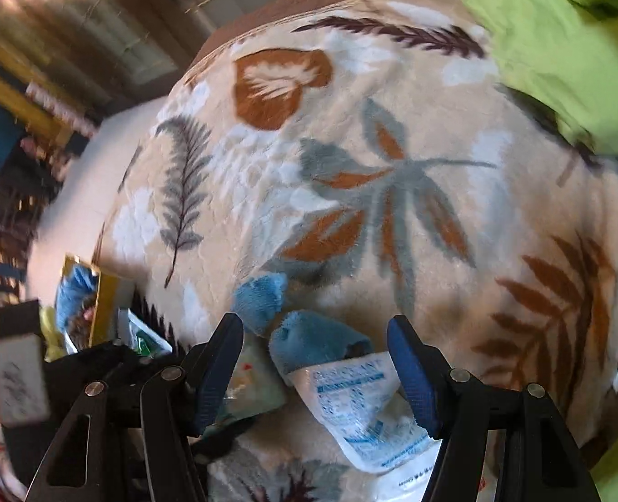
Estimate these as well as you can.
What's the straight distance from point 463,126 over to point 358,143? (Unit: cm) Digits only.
8.2
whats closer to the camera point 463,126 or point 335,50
point 463,126
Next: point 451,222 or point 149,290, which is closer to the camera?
point 451,222
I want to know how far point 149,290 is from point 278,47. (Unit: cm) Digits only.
30.2
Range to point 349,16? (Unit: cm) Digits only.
25.0
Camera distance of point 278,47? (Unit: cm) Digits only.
26.6
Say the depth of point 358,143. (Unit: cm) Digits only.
19.8
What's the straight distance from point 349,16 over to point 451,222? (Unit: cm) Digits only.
28.6
